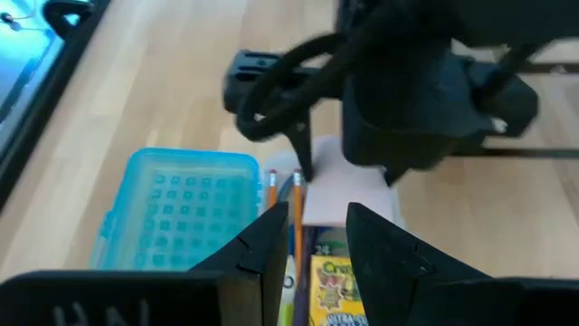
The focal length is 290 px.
Input: Tell me how far it is between the spot at pixel 324,274 and the spot at pixel 550,210. Give it in mm. Leave out the unit.
Output: 246
Input: For the spot at pixel 295,147 and the spot at pixel 550,210, which is farther from the camera?
Output: spot at pixel 550,210
Input: How far do you reckon the spot at pixel 71,196 is from the spot at pixel 295,147? Give it in mm. Leave out the unit.
Output: 292
Input: Is the spot at pixel 324,274 set back farther from the camera than the spot at pixel 363,219? True or false?
Output: true
